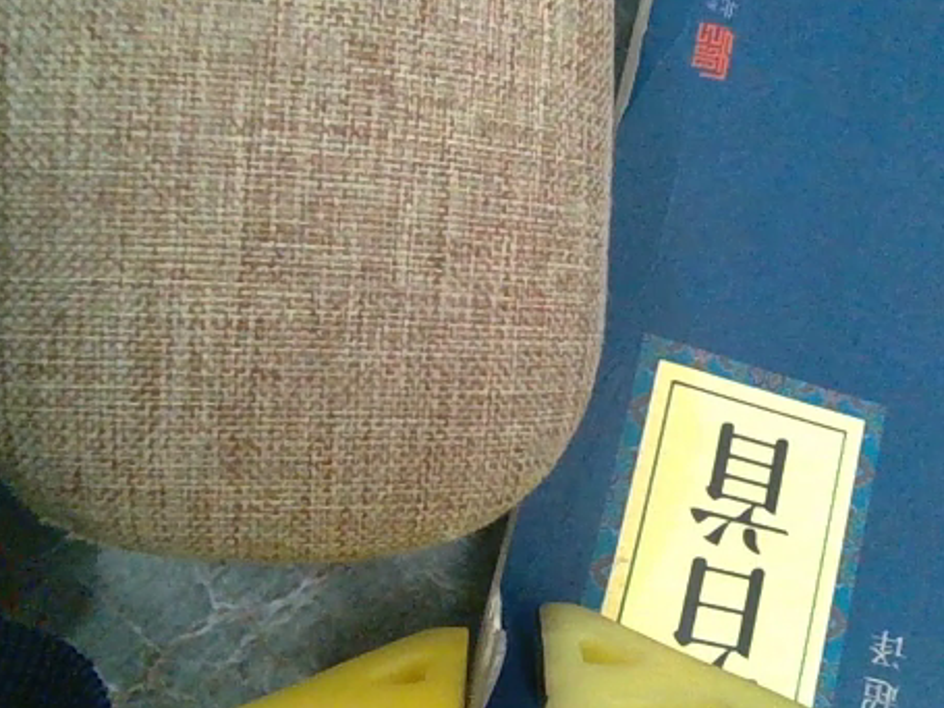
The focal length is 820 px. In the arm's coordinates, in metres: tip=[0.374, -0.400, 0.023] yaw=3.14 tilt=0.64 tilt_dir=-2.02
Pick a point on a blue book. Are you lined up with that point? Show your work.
Blue book: pixel (870, 470)
Where the gripper would land if lowered vertically: (516, 659)
Error right in the picture ≈ 0.042 m
Error up in the picture ≈ 0.021 m
Picture right, in the arm's axes = (cos(yaw), sin(yaw)) = (cos(3.14), sin(3.14)) = (-1.000, 0.002)
Picture up, in the arm's axes = (-sin(yaw), cos(yaw)) = (-0.002, -1.000)
Move = error right × picture right + error up × picture up = 0.042 × (-1.000, 0.002) + 0.021 × (-0.002, -1.000) = (-0.042, -0.021) m
Target = tip + move = (0.374, -0.400) + (-0.042, -0.021) = (0.332, -0.421) m
Length of the move = √((-0.042)² + (-0.021)²) = 0.047 m
Lined up (within 0.02 m)? 0.047 ≥ 0.02, so no
